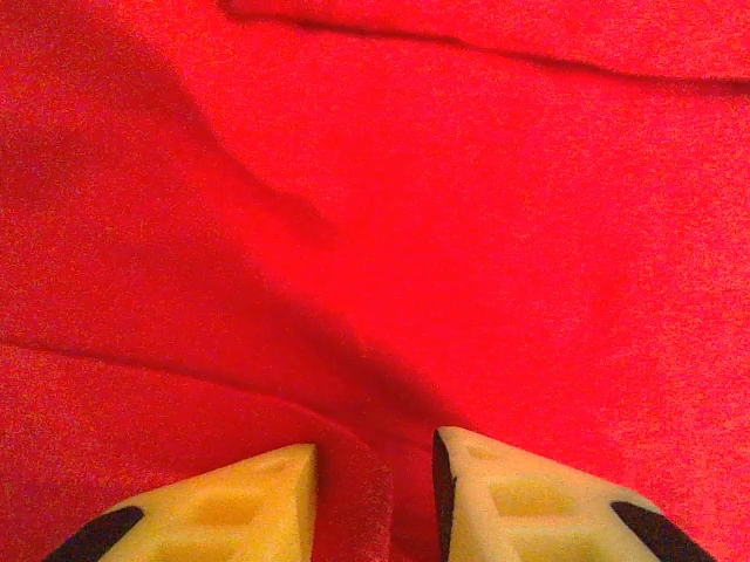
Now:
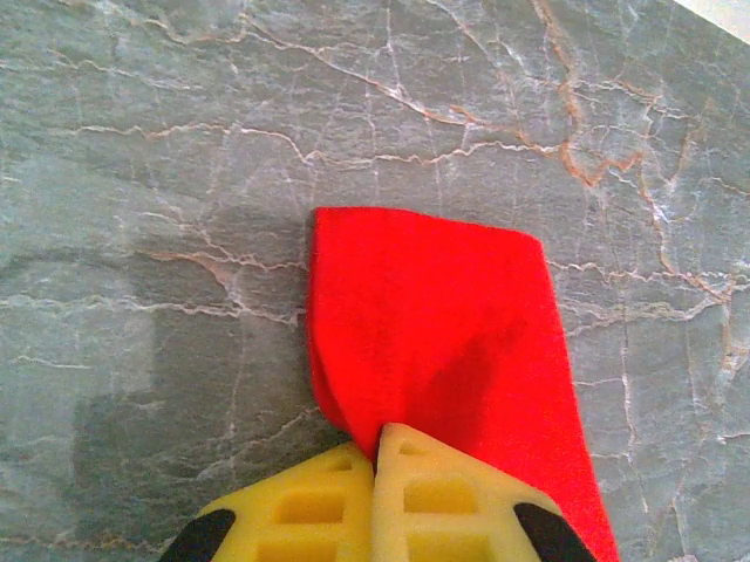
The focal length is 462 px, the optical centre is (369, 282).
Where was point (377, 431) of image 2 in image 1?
on the gripper
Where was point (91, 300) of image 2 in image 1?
out of view
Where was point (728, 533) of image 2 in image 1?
out of view
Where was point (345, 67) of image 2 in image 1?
out of view
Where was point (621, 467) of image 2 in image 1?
out of view
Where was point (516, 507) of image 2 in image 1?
on the gripper
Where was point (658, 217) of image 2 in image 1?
out of view
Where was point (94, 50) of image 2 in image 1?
out of view
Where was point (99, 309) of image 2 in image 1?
out of view
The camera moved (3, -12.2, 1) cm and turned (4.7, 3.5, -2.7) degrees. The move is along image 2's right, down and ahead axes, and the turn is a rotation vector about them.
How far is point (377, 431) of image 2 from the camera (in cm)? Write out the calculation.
Same point in image 1: it moves with the camera, so can't triangulate
Depth by eye ≈ 8.8 cm
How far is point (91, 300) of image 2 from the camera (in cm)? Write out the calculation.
Same point in image 1: out of view, so can't triangulate
Depth by eye ≈ 8.2 cm
